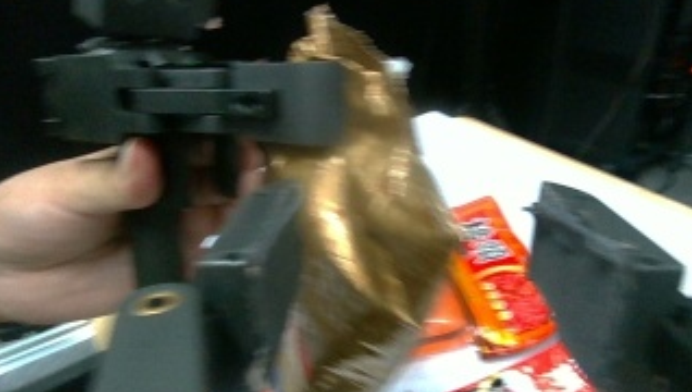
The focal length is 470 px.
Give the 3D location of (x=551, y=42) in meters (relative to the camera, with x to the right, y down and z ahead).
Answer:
(0.664, -0.495, 1.488)

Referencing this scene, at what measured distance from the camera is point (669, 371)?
0.220ft

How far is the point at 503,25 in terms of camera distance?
1539 mm

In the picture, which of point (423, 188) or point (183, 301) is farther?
point (423, 188)

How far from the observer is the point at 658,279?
67mm

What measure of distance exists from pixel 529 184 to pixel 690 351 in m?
0.519

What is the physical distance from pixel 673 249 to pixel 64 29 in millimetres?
1160

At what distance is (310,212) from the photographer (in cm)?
12.5

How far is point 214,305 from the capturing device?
0.233 feet

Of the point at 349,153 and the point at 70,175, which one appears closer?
the point at 349,153

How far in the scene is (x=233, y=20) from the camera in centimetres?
116.5

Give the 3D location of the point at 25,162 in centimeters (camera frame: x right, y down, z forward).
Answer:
(-71.9, -7.6, 109.1)

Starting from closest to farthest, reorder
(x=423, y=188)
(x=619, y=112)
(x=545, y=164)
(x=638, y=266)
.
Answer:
(x=638, y=266) < (x=423, y=188) < (x=545, y=164) < (x=619, y=112)

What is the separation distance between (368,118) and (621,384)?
0.258ft

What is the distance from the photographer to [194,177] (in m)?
0.197

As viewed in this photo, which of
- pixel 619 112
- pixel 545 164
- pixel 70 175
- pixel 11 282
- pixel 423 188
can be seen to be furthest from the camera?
pixel 619 112

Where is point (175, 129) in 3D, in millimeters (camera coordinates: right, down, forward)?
(-57, -22, 162)

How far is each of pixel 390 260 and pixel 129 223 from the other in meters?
0.144

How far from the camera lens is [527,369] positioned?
0.300 m

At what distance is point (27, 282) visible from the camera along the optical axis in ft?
0.723

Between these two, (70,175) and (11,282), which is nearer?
(70,175)

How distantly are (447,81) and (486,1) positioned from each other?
30.1cm

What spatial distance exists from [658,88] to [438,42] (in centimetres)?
82.0
